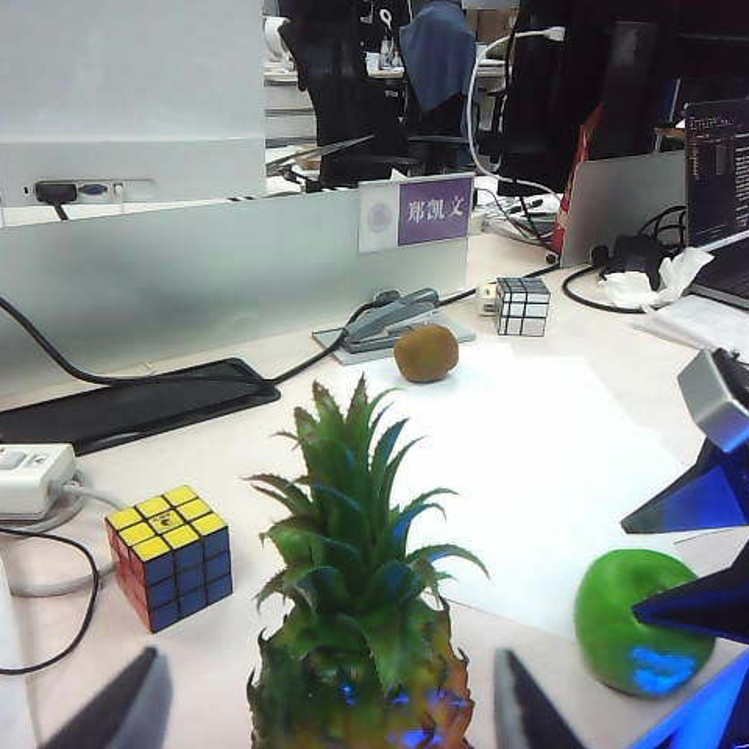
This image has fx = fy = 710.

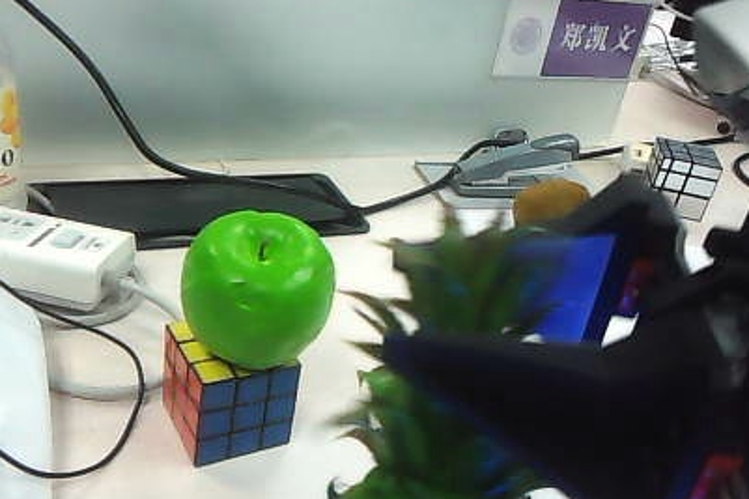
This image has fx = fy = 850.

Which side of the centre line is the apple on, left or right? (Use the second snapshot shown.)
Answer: left
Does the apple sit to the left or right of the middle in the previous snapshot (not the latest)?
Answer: right
